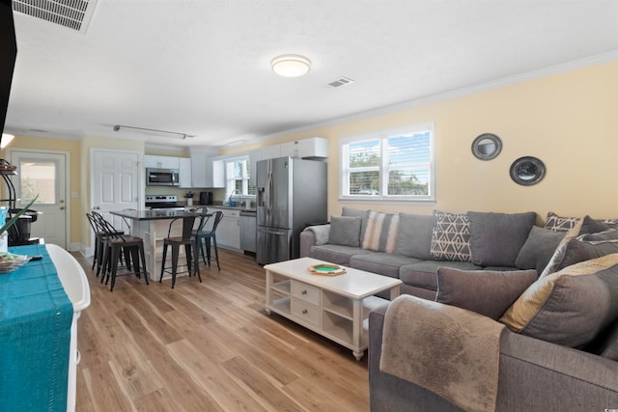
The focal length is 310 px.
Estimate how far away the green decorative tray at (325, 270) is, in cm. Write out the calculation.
Opposite edges: (308, 269), (346, 271)
Actual span ≈ 34.8 cm
Span in pixels = sqrt((346 - 308)^2 + (271 - 269)^2) = 38 px
Distance from the camera = focal length * actual span / span in pixels = 310 * 34.8 / 38 = 283.9 cm
